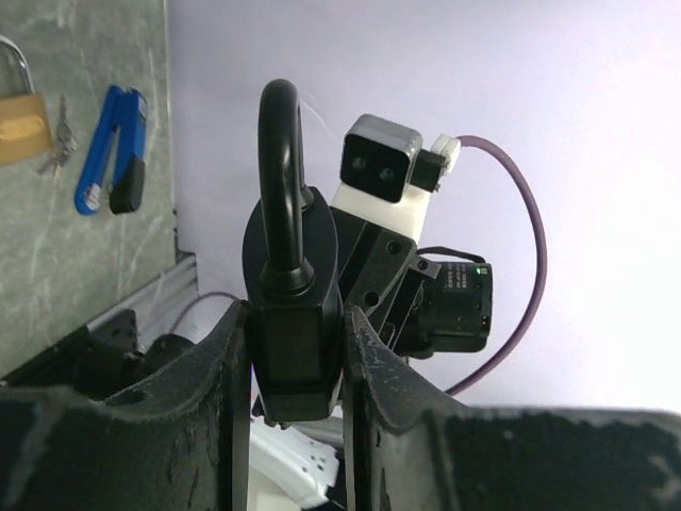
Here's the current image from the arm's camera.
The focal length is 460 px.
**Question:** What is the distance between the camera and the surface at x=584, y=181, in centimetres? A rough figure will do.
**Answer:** 63 cm

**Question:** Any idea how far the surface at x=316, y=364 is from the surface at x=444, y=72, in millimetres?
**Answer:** 587 mm

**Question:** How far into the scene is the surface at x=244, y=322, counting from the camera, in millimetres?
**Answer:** 121 mm

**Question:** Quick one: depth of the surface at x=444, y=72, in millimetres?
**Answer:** 618 mm

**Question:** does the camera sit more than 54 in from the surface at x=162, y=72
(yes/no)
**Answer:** no

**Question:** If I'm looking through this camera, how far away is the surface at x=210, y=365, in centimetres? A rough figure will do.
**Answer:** 9 cm

